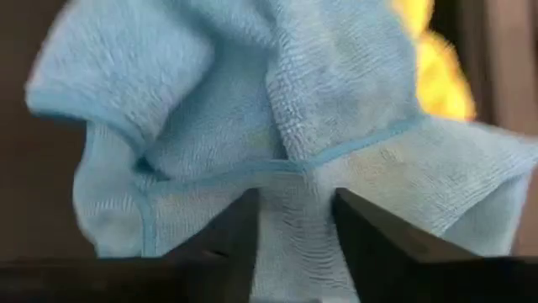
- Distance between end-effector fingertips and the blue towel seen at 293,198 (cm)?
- About 0.5 cm.
